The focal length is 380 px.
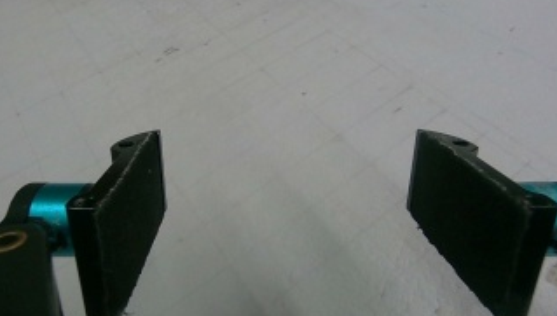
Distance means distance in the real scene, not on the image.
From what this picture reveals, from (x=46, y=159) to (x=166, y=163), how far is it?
2.40 inches

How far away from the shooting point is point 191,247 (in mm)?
148

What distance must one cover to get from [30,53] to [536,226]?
0.853 feet

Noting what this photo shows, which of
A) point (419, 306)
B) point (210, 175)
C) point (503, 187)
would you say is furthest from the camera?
point (210, 175)

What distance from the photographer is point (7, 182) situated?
167mm

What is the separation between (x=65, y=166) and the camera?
171 mm

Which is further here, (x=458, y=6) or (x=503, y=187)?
(x=458, y=6)

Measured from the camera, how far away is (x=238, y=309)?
135 mm

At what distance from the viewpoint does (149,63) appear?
0.21m

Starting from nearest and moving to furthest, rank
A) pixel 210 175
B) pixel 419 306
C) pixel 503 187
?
pixel 503 187
pixel 419 306
pixel 210 175

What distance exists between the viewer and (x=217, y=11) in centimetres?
23.2

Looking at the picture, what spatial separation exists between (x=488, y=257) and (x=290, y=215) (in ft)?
0.27

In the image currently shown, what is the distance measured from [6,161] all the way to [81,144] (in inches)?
1.48

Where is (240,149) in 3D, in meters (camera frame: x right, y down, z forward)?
(-0.018, -0.004, 0.173)

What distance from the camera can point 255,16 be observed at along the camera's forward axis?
22.6 centimetres

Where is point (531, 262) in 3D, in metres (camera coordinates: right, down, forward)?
(0.046, 0.019, 0.074)

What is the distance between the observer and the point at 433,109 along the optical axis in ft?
0.59

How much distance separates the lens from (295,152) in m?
0.17

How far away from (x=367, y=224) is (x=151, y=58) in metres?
0.15

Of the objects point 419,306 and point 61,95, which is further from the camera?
point 61,95

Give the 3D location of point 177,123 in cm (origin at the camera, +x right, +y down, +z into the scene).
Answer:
(-5.0, -1.7, 18.2)

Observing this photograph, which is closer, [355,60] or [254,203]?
[254,203]

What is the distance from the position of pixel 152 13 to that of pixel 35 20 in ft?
0.27
